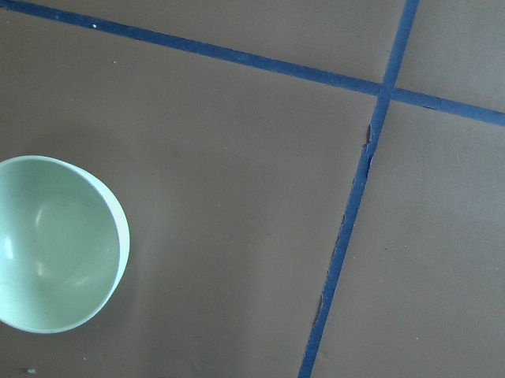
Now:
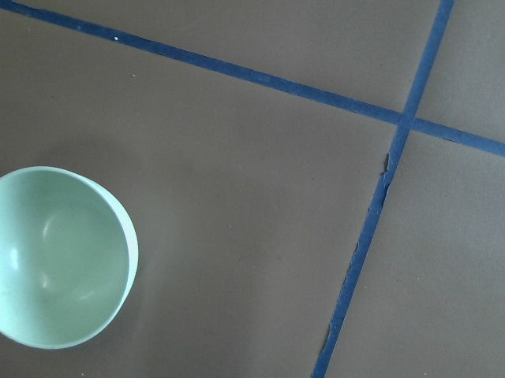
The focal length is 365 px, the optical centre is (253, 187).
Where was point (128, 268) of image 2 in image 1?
[119, 252]
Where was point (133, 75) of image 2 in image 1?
[114, 62]
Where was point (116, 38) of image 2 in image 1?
[94, 25]
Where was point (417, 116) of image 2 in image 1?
[396, 86]
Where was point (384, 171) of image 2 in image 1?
[367, 142]
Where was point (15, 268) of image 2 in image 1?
[10, 258]
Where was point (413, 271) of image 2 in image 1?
[400, 239]
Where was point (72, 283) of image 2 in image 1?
[68, 270]
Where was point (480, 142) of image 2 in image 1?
[460, 108]
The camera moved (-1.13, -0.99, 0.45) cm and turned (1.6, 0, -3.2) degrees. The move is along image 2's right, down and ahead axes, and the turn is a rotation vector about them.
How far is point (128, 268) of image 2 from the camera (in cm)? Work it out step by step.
In image 1: (119, 252)
Lens distortion: small
Corrected for the turn = (119, 252) rotated by (-1.6, 0, 3.2) degrees = (115, 255)
Parallax in x = 115 - 128 = -13 px
Pixels from centre = 115 - 253 = -138 px
Depth = (focal length × move right - pixels from centre × move ahead) / parallax = (365 × (-1.13) - (-138) × 0.45) / (-13) = (-412.45 - (-62.1)) / (-13) = -350.35 / (-13) = 27.0 cm
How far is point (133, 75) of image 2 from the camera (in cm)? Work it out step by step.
In image 1: (114, 62)
Lens distortion: small
Corrected for the turn = (114, 62) rotated by (-1.6, 0, 3.2) degrees = (122, 66)
Parallax in x = 122 - 133 = -11 px
Pixels from centre = 122 - 253 = -131 px
Depth = (focal length × move right - pixels from centre × move ahead) / parallax = (365 × (-1.13) - (-131) × 0.45) / (-11) = (-412.45 - (-58.95)) / (-11) = -353.5 / (-11) = 32.1 cm
